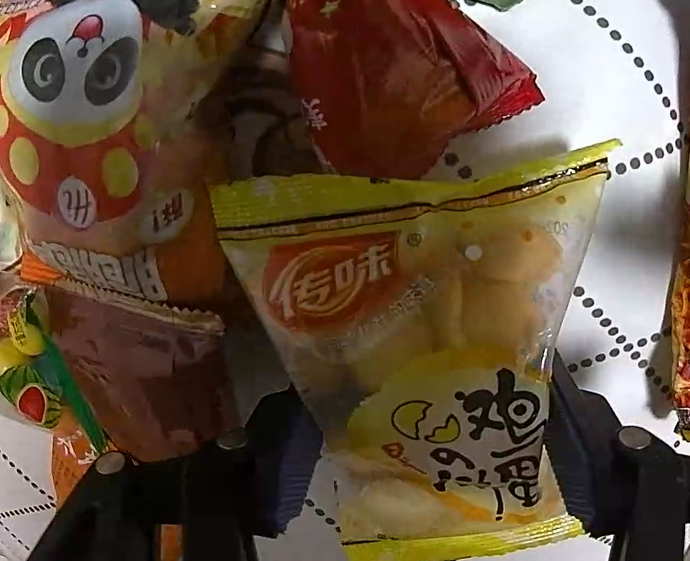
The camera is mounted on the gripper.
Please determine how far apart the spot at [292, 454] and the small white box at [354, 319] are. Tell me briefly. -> I can't spot any small white box.
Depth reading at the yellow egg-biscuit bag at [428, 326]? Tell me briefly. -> I'd estimate 8.2 centimetres.
